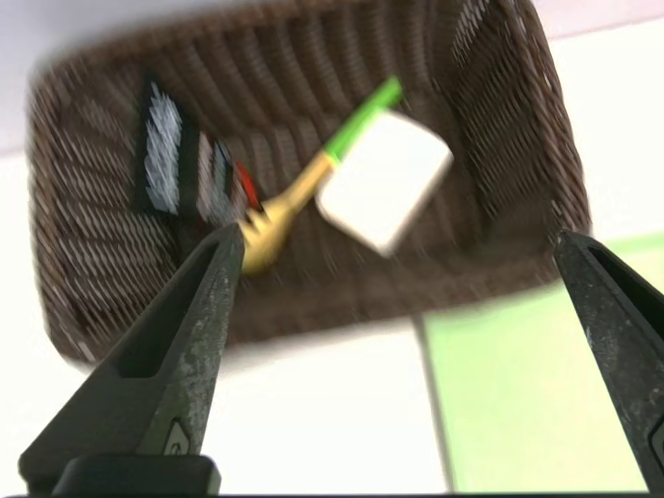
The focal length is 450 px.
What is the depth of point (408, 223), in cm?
32.3
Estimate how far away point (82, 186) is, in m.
0.273
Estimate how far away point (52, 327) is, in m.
0.242
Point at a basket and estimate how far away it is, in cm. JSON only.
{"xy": [269, 67], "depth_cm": 29.7}
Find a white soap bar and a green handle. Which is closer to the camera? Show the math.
White soap bar: at (371, 198), depth ≈ 29.5 cm
Green handle: at (383, 98), depth ≈ 33.9 cm
Compare the depths: 29.5 < 33.9
Answer: white soap bar
